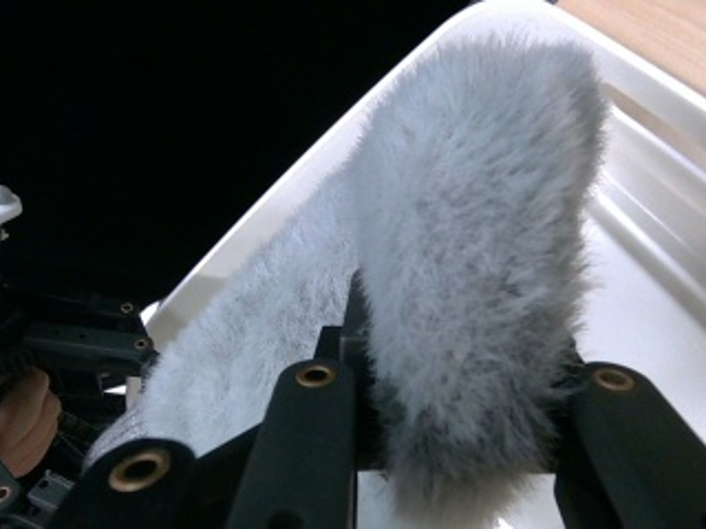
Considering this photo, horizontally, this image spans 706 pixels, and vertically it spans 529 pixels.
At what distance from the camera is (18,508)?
0.546ft

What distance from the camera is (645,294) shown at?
215 millimetres

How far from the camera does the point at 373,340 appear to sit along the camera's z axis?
81 mm

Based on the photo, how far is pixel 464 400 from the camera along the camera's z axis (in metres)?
0.068

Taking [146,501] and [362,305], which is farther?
[362,305]

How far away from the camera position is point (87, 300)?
224mm

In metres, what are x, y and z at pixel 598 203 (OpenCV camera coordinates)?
(0.127, -0.031, 0.239)

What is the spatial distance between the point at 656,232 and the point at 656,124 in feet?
0.219

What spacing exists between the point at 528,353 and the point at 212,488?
0.154ft

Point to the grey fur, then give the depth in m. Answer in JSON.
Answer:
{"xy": [473, 221], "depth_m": 0.073}

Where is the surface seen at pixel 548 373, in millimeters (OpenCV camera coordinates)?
(29, 16, 69)

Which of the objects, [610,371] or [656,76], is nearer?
[610,371]

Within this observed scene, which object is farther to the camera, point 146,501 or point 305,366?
point 305,366

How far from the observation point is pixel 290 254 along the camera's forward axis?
0.159m

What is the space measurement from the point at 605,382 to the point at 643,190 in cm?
18.7

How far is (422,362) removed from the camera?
71 mm

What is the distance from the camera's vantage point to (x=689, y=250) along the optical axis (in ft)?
0.684

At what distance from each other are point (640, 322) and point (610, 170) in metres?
0.078
